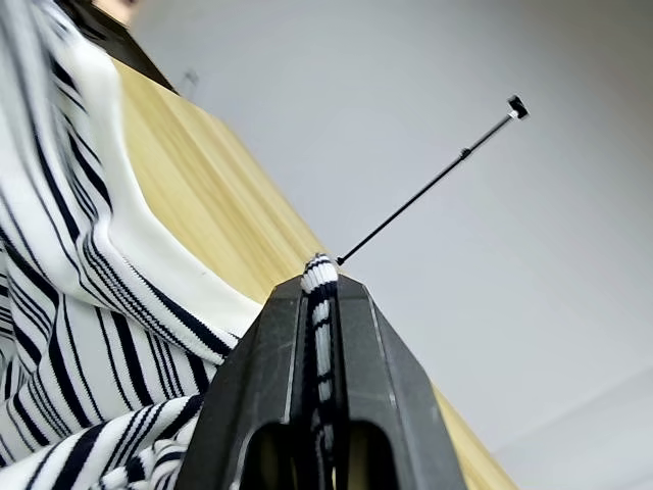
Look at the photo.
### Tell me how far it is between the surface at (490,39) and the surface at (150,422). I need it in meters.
1.899 m

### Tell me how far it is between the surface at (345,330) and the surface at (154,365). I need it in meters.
0.114 m

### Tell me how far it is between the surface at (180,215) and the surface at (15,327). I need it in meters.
0.314 m

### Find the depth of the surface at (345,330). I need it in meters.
0.065 m

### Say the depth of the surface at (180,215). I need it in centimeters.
44.5 cm

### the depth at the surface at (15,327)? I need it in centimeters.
15.3 cm

